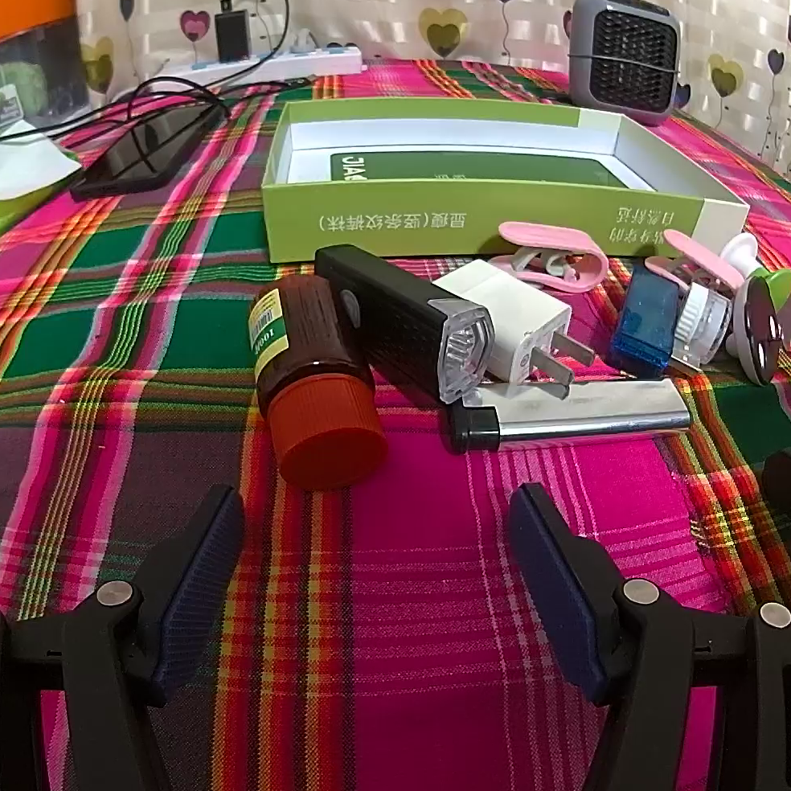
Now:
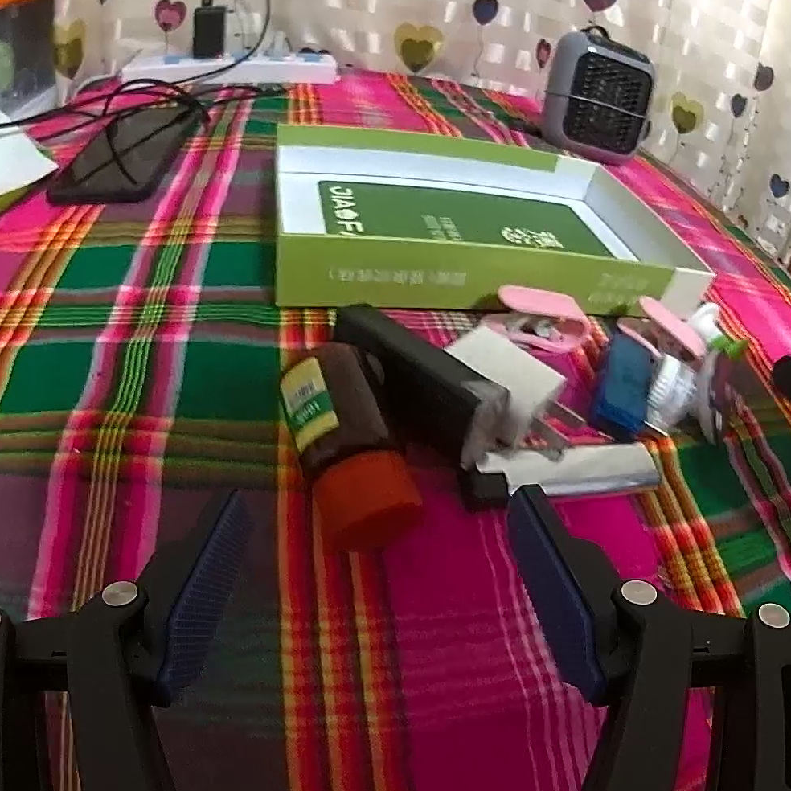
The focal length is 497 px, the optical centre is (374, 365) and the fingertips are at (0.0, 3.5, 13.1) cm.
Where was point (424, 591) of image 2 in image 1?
[392, 536]
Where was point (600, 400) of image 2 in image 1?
[618, 335]
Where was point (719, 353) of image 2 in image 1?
[755, 280]
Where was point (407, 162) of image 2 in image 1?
[423, 128]
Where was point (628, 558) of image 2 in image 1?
[653, 510]
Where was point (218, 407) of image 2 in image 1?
[202, 357]
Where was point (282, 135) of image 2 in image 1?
[292, 112]
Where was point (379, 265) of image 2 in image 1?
[370, 211]
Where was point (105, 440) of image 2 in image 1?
[89, 390]
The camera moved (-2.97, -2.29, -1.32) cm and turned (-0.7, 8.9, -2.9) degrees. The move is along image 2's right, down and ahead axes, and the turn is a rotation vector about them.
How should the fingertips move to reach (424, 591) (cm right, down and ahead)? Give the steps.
In image 1: (392, 536)
Lens distortion: large, but it mostly cancels out here
With the camera's turn undone = (392, 536) rotated by (0.7, -8.9, 2.9) degrees = (306, 529)
Disparity in x = 306 - 424 = -118 px
Pixels from centre = 306 - 374 = -68 px
Depth = (focal length · move right - pixels from centre · move ahead) / disparity = (497 · (-2.97) - (-68) · (-1.32)) / (-118) = (-1476.09 - 89.76) / (-118) = -1565.85 / (-118) = 13.3 cm
Right of the camera ≈ 1.4 cm
Down from the camera ≈ 6.5 cm
Offset = (right, down, depth) - fingertips = (1.4, 6.5, 13.3) - (0.0, 3.5, 13.1) = (1.4, 3.0, 0.2) cm
Would the fingertips close on that exact spot? no
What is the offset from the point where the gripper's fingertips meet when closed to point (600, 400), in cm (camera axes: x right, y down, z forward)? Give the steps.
In image 1: (618, 335)
Lens distortion: large, but it mostly cancels out here
With the camera's turn undone = (618, 335) rotated by (0.7, -8.9, 2.9) degrees = (530, 341)
Disparity in x = 530 - 600 = -70 px
Pixels from centre = 530 - 374 = 156 px
Depth = (focal length · move right - pixels from centre · move ahead) / disparity = (497 · (-2.97) - 156 · (-1.32)) / (-70) = (-1476.09 - (-205.92)) / (-70) = -1270.17 / (-70) = 18.1 cm
Right of the camera ≈ 8.9 cm
Down from the camera ≈ 1.4 cm
Offset = (right, down, depth) - fingertips = (8.9, 1.4, 18.1) - (0.0, 3.5, 13.1) = (8.9, -2.1, 5.0) cm
Would the fingertips close on that exact spot? no
